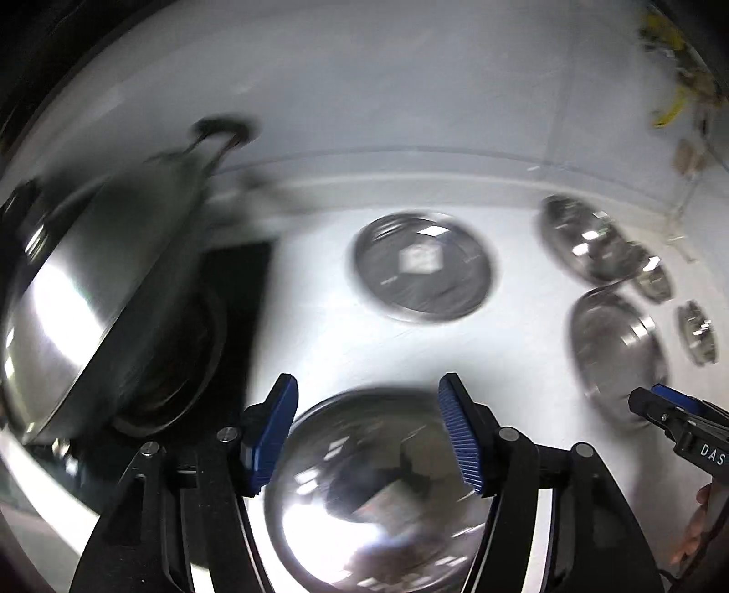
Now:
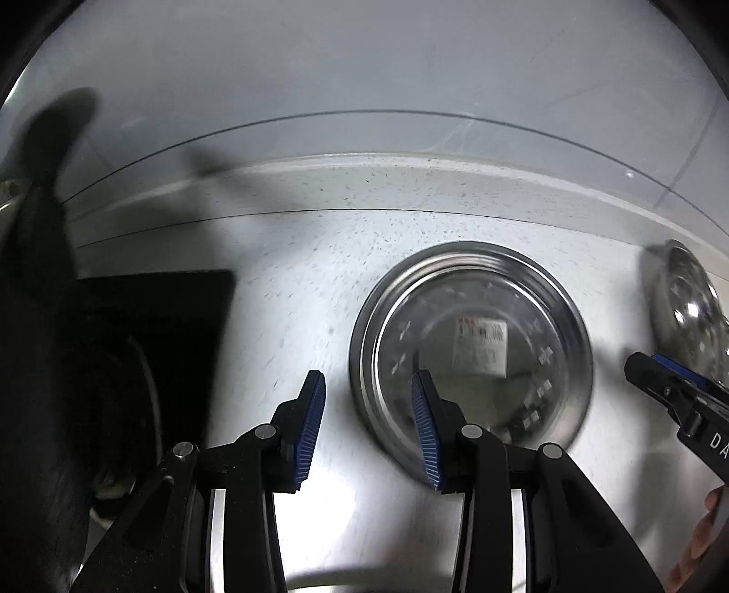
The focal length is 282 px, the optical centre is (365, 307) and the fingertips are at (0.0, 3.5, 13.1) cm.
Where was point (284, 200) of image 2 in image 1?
[301, 204]
